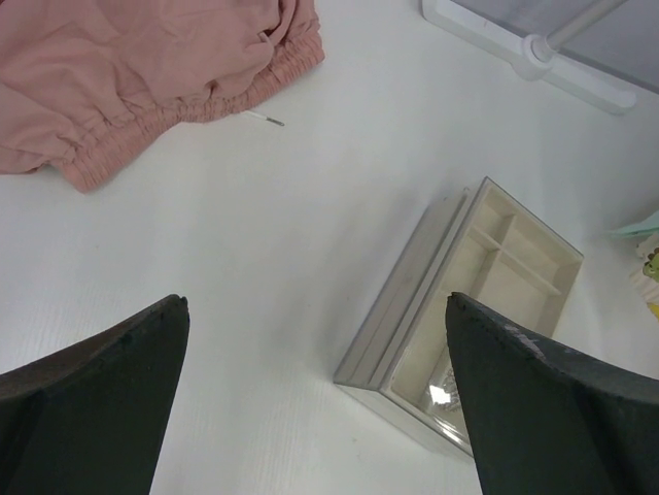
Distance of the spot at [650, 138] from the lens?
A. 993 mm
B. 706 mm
B

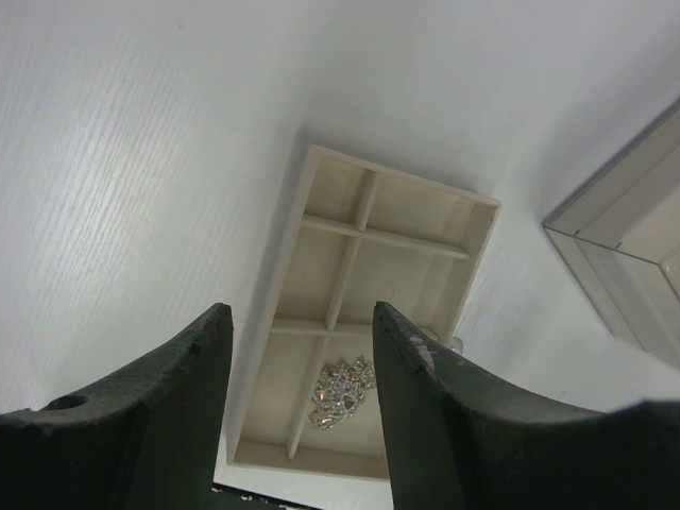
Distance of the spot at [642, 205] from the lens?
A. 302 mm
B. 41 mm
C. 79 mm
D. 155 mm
A

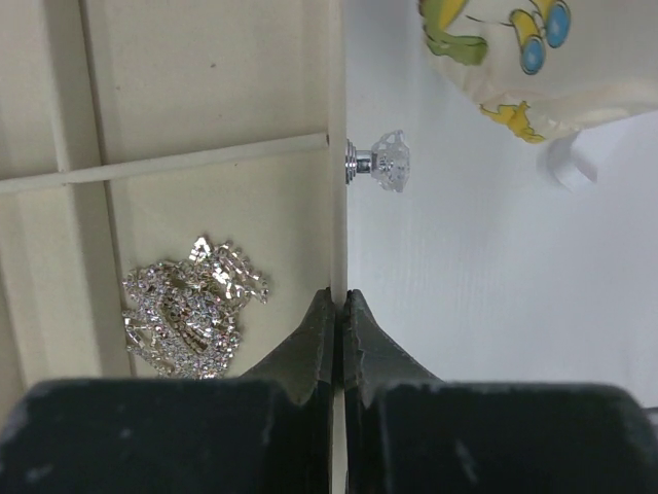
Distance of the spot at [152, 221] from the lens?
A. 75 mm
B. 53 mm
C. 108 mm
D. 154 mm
D

